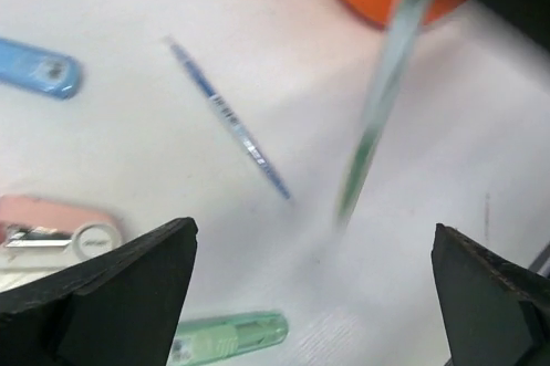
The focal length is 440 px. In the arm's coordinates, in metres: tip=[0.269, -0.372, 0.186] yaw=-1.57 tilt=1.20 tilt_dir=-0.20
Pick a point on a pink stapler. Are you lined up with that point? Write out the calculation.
Pink stapler: pixel (49, 236)
Going straight down, the gripper lands at: (209, 266)
Offset right in the image ~ -0.093 m
Offset up in the image ~ 0.011 m
Image right, in the arm's axes = (cos(yaw), sin(yaw)) = (cos(-1.57), sin(-1.57)) = (0.001, -1.000)
Image up, in the arm's axes = (-sin(yaw), cos(yaw)) = (1.000, 0.001)
Move = offset right * image right + offset up * image up = -0.093 * (0.001, -1.000) + 0.011 * (1.000, 0.001) = (0.011, 0.093) m
New position = tip + move = (0.269, -0.372) + (0.011, 0.093) = (0.280, -0.279) m
Distance to move = sqrt(0.011**2 + 0.093**2) = 0.094 m
Lined up (within 0.02 m)? 0.094 >= 0.02, so no
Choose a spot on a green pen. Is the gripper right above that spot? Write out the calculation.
Green pen: pixel (204, 341)
Going straight down, the gripper lands at: (209, 266)
Offset right in the image ~ 0.000 m
Offset up in the image ~ -0.048 m
Image right, in the arm's axes = (cos(yaw), sin(yaw)) = (cos(-1.57), sin(-1.57)) = (0.001, -1.000)
Image up, in the arm's axes = (-sin(yaw), cos(yaw)) = (1.000, 0.001)
Move = offset right * image right + offset up * image up = 0.000 * (0.001, -1.000) + (-0.048) * (1.000, 0.001) = (-0.048, 0.000) m
New position = tip + move = (0.269, -0.372) + (-0.048, 0.000) = (0.221, -0.372) m
Distance to move = sqrt((-0.048)**2 + 0.000**2) = 0.048 m
Lined up (within 0.02 m)? 0.048 >= 0.02, so no
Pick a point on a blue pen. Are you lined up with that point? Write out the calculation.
Blue pen: pixel (224, 111)
Going straight down, the gripper lands at: (209, 266)
Offset right in the image ~ 0.001 m
Offset up in the image ~ 0.113 m
Image right, in the arm's axes = (cos(yaw), sin(yaw)) = (cos(-1.57), sin(-1.57)) = (0.001, -1.000)
Image up, in the arm's axes = (-sin(yaw), cos(yaw)) = (1.000, 0.001)
Move = offset right * image right + offset up * image up = 0.001 * (0.001, -1.000) + 0.113 * (1.000, 0.001) = (0.113, -0.001) m
New position = tip + move = (0.269, -0.372) + (0.113, -0.001) = (0.382, -0.373) m
Distance to move = sqrt(0.113**2 + (-0.001)**2) = 0.113 m
Lined up (within 0.02 m)? 0.113 >= 0.02, so no
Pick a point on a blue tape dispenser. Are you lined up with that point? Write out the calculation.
Blue tape dispenser: pixel (39, 70)
Going straight down, the gripper lands at: (209, 266)
Offset right in the image ~ -0.114 m
Offset up in the image ~ 0.111 m
Image right, in the arm's axes = (cos(yaw), sin(yaw)) = (cos(-1.57), sin(-1.57)) = (0.001, -1.000)
Image up, in the arm's axes = (-sin(yaw), cos(yaw)) = (1.000, 0.001)
Move = offset right * image right + offset up * image up = -0.114 * (0.001, -1.000) + 0.111 * (1.000, 0.001) = (0.111, 0.114) m
New position = tip + move = (0.269, -0.372) + (0.111, 0.114) = (0.380, -0.258) m
Distance to move = sqrt(0.111**2 + 0.114**2) = 0.159 m
Lined up (within 0.02 m)? 0.159 >= 0.02, so no
